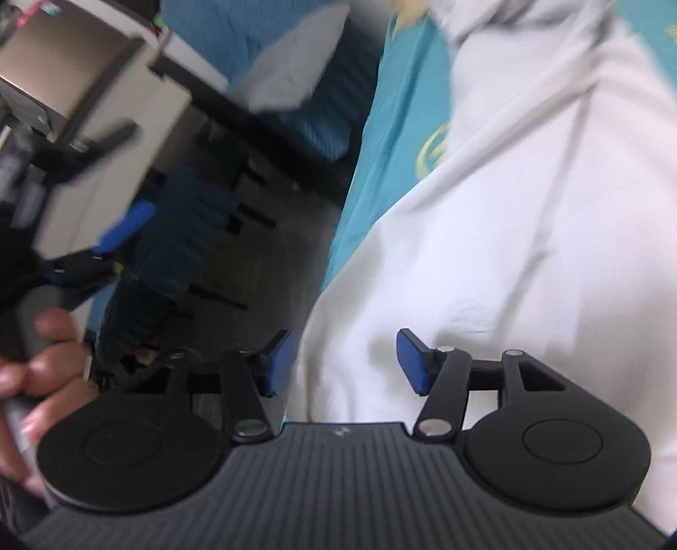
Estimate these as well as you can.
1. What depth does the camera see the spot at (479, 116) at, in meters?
roughly 0.222 meters
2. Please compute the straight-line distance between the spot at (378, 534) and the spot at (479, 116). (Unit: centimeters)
roughly 27.0 centimeters
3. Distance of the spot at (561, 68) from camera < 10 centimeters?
no
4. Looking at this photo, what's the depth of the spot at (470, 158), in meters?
roughly 0.215 meters
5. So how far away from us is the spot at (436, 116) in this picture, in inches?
roughly 11.6 inches
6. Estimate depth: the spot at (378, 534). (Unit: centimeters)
roughly 3.2 centimeters
